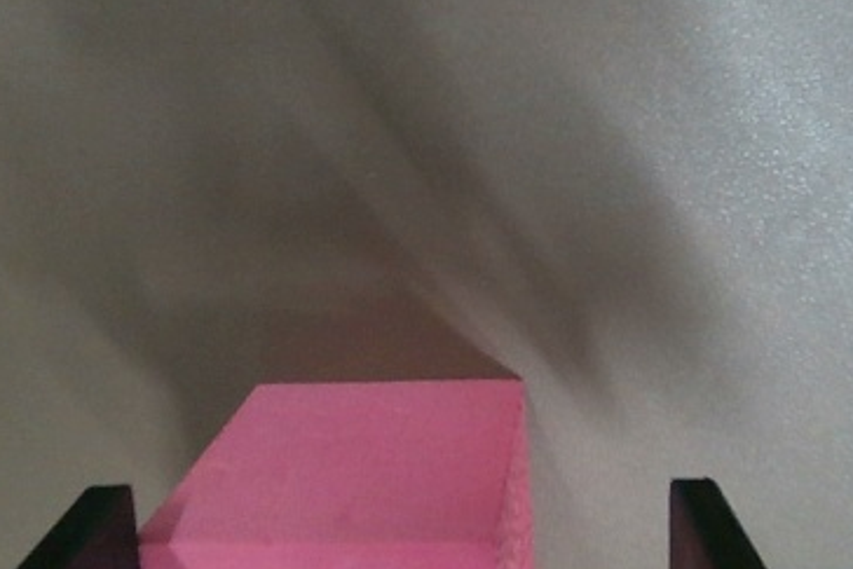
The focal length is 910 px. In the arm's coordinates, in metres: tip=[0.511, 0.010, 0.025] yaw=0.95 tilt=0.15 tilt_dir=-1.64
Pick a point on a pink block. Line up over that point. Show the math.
Pink block: at (336, 563)
Spot straight below the gripper: (404, 492)
Offset right in the image ≈ -0.005 m
Offset up in the image ≈ 0.007 m, after correcting for the viewing angle (in raw pixels, the point is below the landing spot)
Image right, in the arm's axes = (cos(yaw), sin(yaw)) = (cos(0.95), sin(0.95)) = (0.582, 0.813)
Image up, in the arm's axes = (-sin(yaw), cos(yaw)) = (-0.813, 0.582)
Move = offset right × image right + offset up × image up = -0.005 × (0.582, 0.813) + 0.007 × (-0.813, 0.582) = (-0.009, 0.000) m
New position = tip + move = (0.511, 0.010) + (-0.009, 0.000) = (0.502, 0.010) m
Distance to move = √((-0.009)² + 0.000²) = 0.009 m
Lined up already (within 0.02 m)? 0.009 < 0.02, so yes
